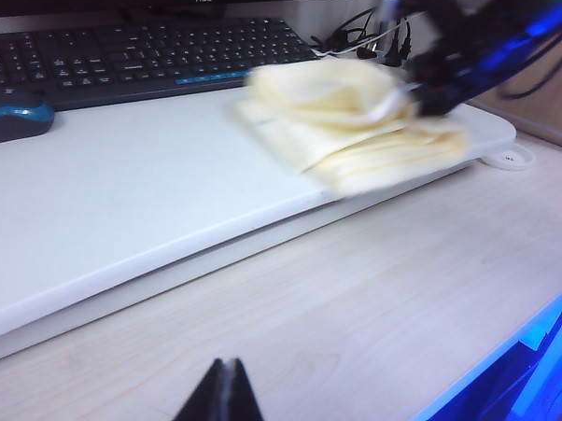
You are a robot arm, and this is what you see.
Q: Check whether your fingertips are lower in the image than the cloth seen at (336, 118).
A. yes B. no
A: A
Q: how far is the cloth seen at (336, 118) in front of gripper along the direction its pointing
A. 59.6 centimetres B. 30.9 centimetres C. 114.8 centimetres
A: B
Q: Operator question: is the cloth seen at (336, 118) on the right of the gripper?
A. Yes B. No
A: A
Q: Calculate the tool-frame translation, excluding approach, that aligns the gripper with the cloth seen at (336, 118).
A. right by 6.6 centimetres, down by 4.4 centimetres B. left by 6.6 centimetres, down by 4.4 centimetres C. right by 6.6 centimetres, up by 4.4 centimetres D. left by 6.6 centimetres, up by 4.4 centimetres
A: A
